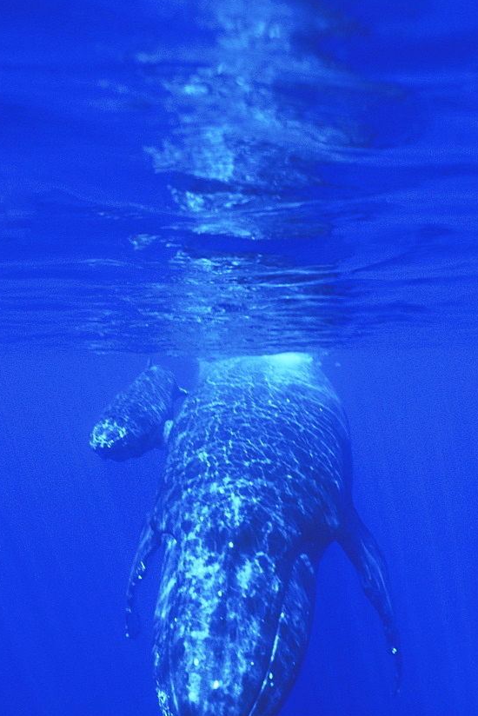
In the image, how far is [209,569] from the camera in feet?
29.8

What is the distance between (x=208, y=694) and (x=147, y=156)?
341 inches

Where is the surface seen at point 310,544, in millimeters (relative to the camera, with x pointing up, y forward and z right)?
(-3543, 10847, 1364)

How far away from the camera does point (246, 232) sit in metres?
14.5

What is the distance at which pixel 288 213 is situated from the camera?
13.4 meters

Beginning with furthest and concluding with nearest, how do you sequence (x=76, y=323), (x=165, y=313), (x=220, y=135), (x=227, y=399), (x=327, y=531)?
(x=76, y=323) → (x=165, y=313) → (x=227, y=399) → (x=327, y=531) → (x=220, y=135)

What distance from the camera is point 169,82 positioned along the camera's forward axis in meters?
8.14

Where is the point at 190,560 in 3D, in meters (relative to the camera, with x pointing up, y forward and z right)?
(-3.38, 9.49, -0.81)

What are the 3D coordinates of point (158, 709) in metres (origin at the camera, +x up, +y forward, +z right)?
(-18.78, 29.85, -4.29)

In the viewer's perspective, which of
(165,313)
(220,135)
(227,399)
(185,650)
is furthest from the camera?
(165,313)

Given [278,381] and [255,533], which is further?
[278,381]

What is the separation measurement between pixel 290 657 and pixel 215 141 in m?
8.20

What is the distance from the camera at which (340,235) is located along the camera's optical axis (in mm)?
15240

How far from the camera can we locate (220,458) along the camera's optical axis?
12135mm

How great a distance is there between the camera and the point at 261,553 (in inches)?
369

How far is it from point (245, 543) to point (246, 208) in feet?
23.8

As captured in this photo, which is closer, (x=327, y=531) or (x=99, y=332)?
(x=327, y=531)

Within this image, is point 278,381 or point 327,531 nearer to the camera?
point 327,531

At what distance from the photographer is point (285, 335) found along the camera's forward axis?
94.2ft

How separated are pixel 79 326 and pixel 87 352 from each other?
51.4 ft

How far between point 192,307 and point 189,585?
1577 cm

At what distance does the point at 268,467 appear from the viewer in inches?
463

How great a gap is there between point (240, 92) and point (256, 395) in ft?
29.5
